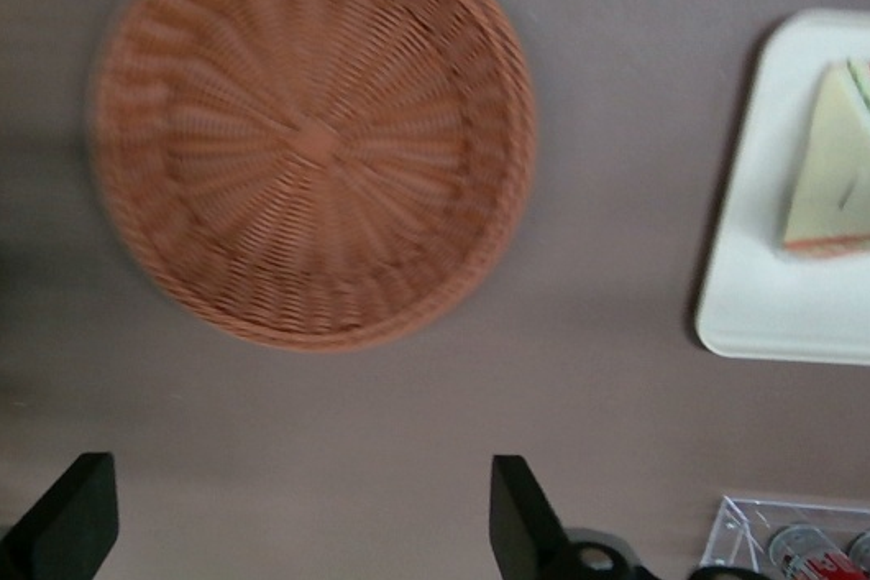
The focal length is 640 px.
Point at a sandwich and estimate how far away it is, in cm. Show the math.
Location: (829, 178)
Opposite edges: (828, 66), (828, 255)
Apparent span = 255 - 66 = 189 px
Physical span ≈ 14.4 cm
Distance from the camera = focal length * physical span / apparent span = 640 * 14.4 / 189 = 48.8 cm
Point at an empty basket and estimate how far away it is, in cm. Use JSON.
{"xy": [314, 128], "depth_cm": 46.2}
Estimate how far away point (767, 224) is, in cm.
49.6
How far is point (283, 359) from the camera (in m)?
0.534
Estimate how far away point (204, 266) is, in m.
0.475
